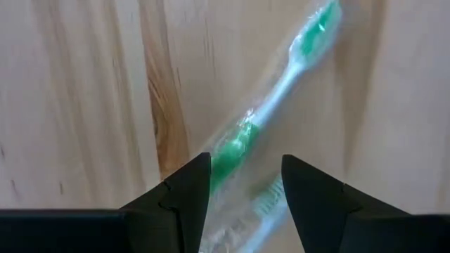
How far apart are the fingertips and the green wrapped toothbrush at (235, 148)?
1.1 cm

